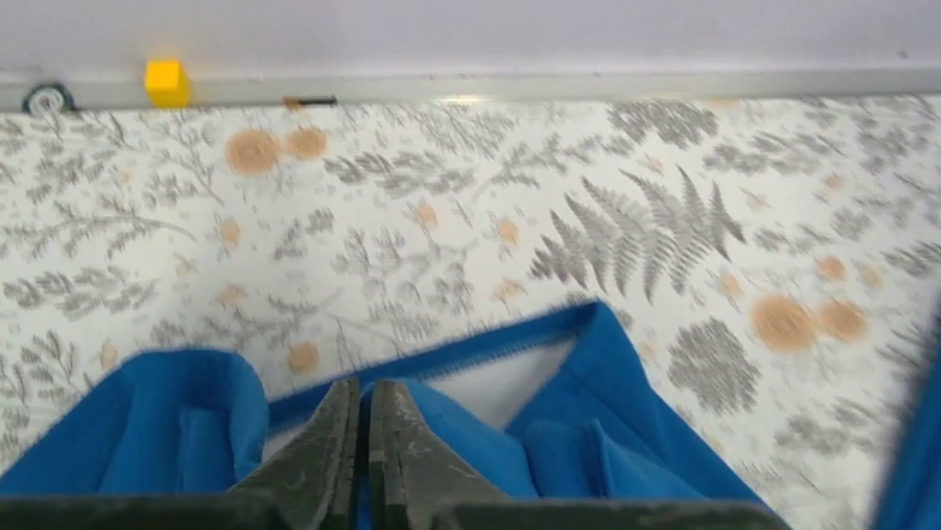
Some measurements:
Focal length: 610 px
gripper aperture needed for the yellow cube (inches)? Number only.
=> 1.3
